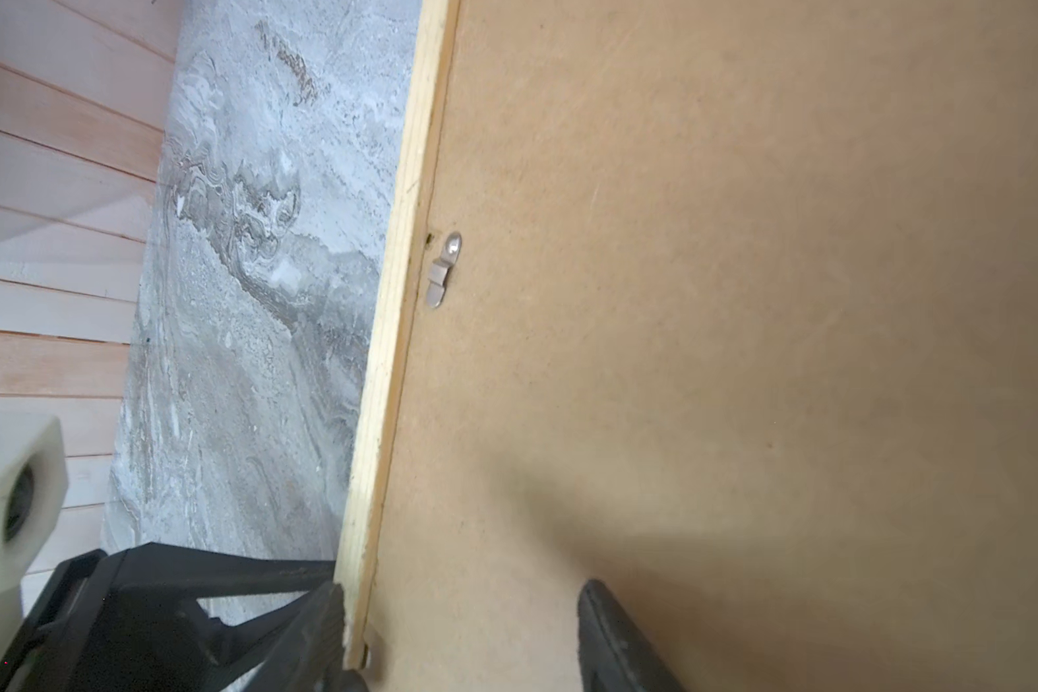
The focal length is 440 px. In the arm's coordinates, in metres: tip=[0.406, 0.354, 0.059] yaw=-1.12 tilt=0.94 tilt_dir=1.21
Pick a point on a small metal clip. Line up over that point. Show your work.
Small metal clip: pixel (444, 264)
Where the gripper would land: (529, 575)
Offset right in the image ≈ -0.027 m
Offset up in the image ≈ 0.084 m
Image right, in the arm's axes = (cos(yaw), sin(yaw)) = (cos(-1.12), sin(-1.12)) = (0.436, -0.900)
Image up, in the arm's axes = (-sin(yaw), cos(yaw)) = (0.900, 0.436)
Move = offset right * image right + offset up * image up = -0.027 * (0.436, -0.900) + 0.084 * (0.900, 0.436) = (0.064, 0.061) m
Target = tip + move = (0.406, 0.354) + (0.064, 0.061) = (0.470, 0.415) m
Length of the move = sqrt(0.064^2 + 0.061^2) = 0.088 m
Lined up already (within 0.02 m)? 0.088 >= 0.02, so no
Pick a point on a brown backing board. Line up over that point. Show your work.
Brown backing board: pixel (760, 392)
Where the gripper would land: (529, 575)
Offset right in the image ≈ 0.054 m
Offset up in the image ≈ 0.040 m
Image right, in the arm's axes = (cos(yaw), sin(yaw)) = (cos(-1.12), sin(-1.12)) = (0.436, -0.900)
Image up, in the arm's axes = (-sin(yaw), cos(yaw)) = (0.900, 0.436)
Move = offset right * image right + offset up * image up = 0.054 * (0.436, -0.900) + 0.040 * (0.900, 0.436) = (0.060, -0.031) m
Target = tip + move = (0.406, 0.354) + (0.060, -0.031) = (0.466, 0.323) m
Length of the move = sqrt(0.060^2 + (-0.031)^2) = 0.068 m
Lined up already (within 0.02 m)? 0.068 >= 0.02, so no
